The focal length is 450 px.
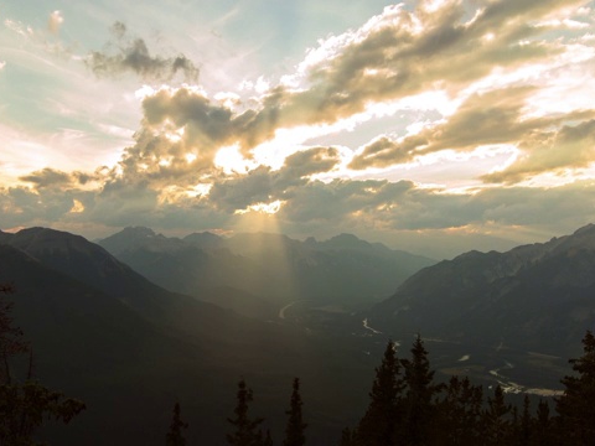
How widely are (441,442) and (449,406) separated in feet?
30.6

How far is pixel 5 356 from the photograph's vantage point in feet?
57.9

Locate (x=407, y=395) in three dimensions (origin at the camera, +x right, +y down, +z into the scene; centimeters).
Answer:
(1005, 1602, 4263)

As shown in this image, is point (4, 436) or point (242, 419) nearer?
point (4, 436)

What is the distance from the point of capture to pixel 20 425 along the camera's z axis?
696 inches

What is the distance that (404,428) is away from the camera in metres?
40.2

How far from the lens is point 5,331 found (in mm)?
18162

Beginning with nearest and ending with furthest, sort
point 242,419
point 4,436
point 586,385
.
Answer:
1. point 4,436
2. point 586,385
3. point 242,419

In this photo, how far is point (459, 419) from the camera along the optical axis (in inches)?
2139

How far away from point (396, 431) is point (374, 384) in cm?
458

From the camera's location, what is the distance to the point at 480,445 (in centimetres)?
5448

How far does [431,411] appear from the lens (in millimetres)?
39478

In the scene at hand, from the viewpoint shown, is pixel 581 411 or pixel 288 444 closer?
pixel 581 411

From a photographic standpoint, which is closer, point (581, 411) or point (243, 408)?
point (581, 411)

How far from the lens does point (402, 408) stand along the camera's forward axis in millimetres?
41991

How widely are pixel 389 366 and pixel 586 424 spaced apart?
16285mm

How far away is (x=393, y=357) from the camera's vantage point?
43588 mm

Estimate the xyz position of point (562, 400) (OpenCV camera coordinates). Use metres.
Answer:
(19.68, 13.32, 35.37)

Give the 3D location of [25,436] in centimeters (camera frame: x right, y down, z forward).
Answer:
(-1049, 825, 1660)

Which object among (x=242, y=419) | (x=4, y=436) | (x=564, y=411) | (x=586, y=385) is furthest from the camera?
(x=242, y=419)

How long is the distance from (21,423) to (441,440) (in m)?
39.8

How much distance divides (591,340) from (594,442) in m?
6.21

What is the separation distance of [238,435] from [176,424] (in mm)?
8655
